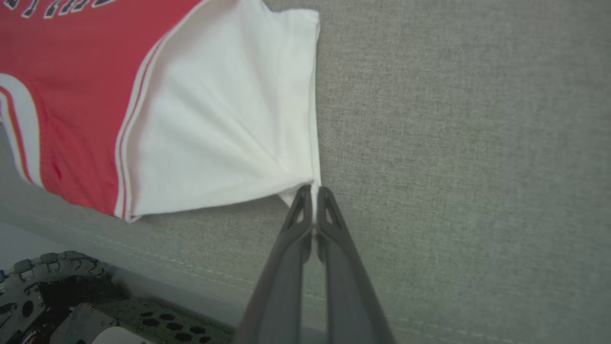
The depth of the spot at (222, 77) is thirteen centimetres.
The distance between the lens and the spot at (524, 321) is nine centimetres.
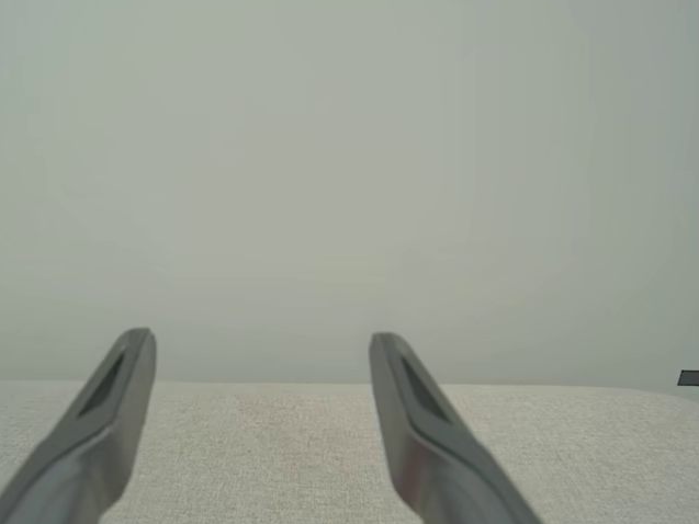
The depth of the spot at (252, 379) is seventy-one centimetres.
The distance between the lens and the spot at (606, 270) is sixty-three centimetres.
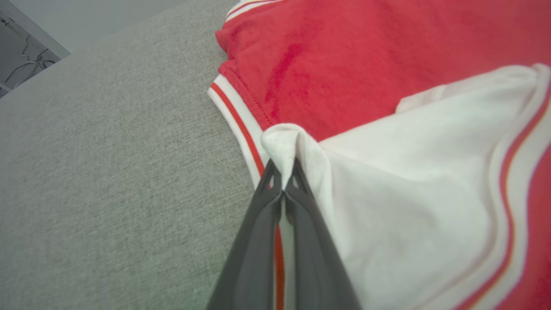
The depth of the spot at (371, 26) is thirteen centimetres.
The distance between the lens and the spot at (66, 149) is fourteen centimetres.
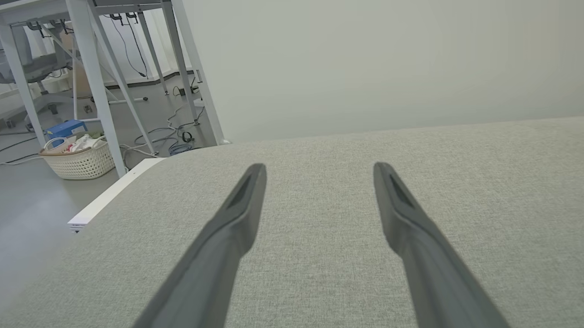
The depth of the spot at (527, 227) is twenty-four centimetres.
The distance between the lens and the spot at (429, 30) is fifty-six centimetres.
